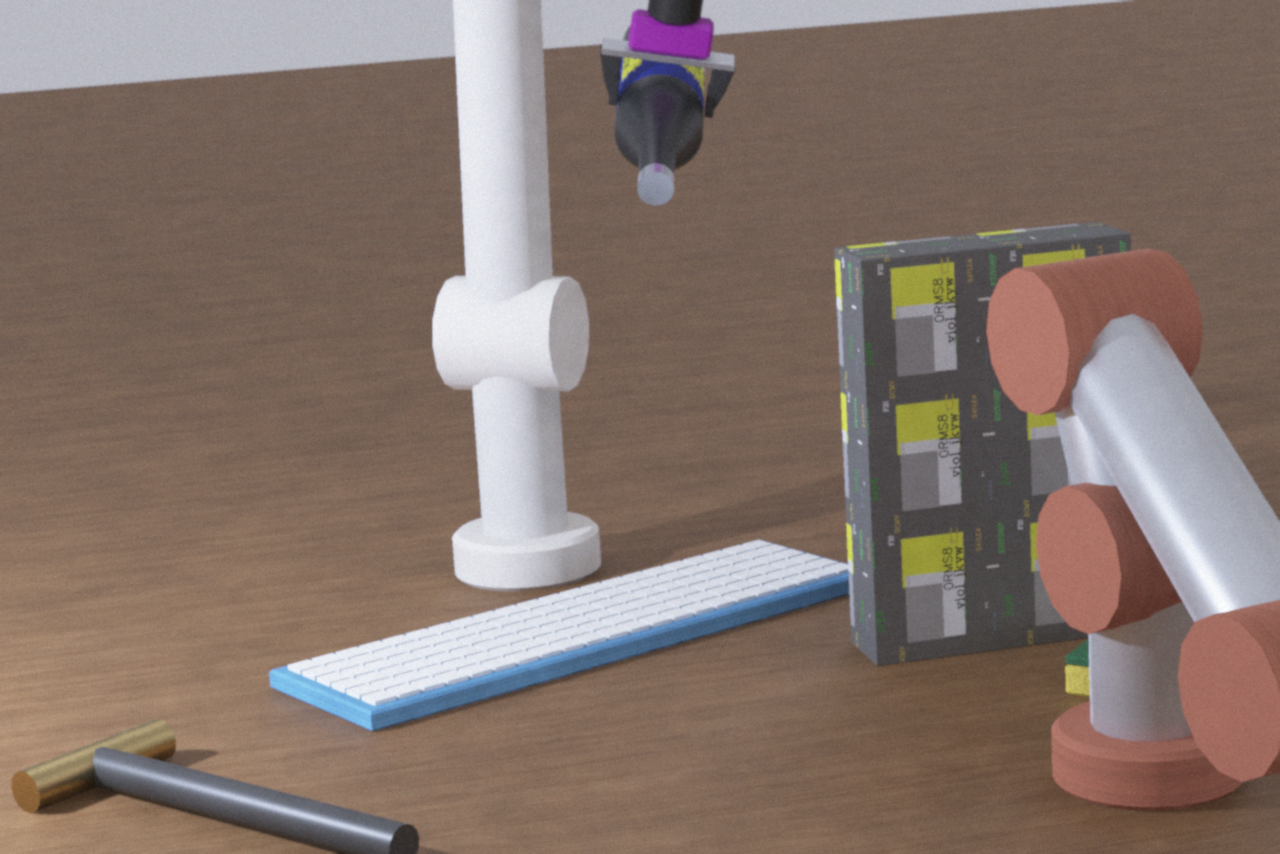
The range from the camera to the box located at 945,447 is 189 cm.
The distance from the camera to the bottle located at 658,121 is 238 cm.
The depth of the hammer located at 203,793 is 169 cm.
From where the picture was taken, the keyboard located at 561,634 is about 197 cm away.
